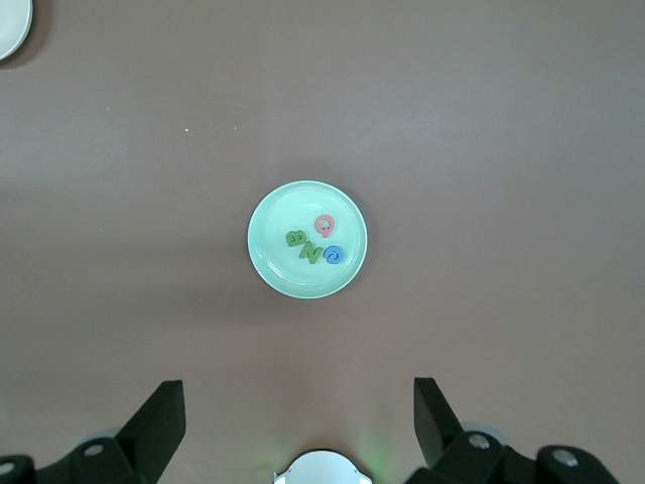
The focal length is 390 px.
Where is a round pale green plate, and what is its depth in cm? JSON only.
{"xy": [292, 207], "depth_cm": 65.9}
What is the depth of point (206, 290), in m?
0.693
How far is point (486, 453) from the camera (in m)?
0.099
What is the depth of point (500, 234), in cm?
66.3
